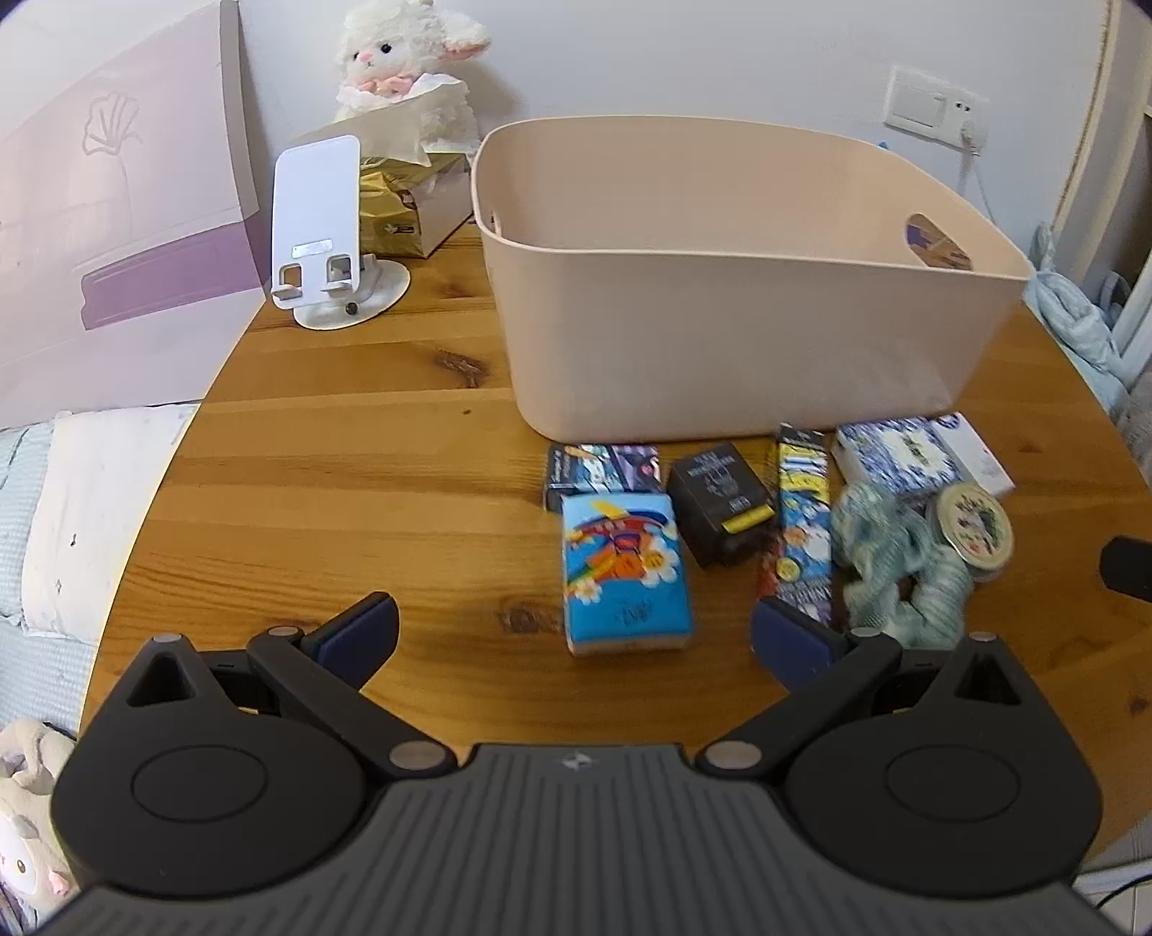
Looking at the wooden table at 347,462 and the teal scrunchie at 901,570, what sits nearer the lens is the teal scrunchie.
To fit around the black box at 721,505, the fingers should spread 4 centimeters.
In this photo, of the black box at 721,505 and the white phone stand at 322,232, the more distant one is the white phone stand.
Of the plush lamb at 405,59 and the beige plastic bin at 750,318, the one sitting further away is the plush lamb.
The estimated width of the bright blue cartoon pack at 624,570 is 5 centimeters.
